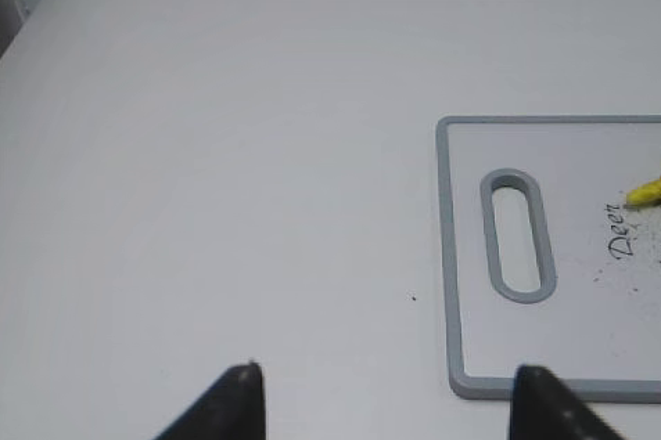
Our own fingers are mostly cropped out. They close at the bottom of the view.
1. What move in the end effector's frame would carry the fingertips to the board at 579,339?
right by 11.2 cm, down by 11.8 cm, forward by 24.1 cm
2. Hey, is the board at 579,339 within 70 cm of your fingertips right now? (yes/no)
yes
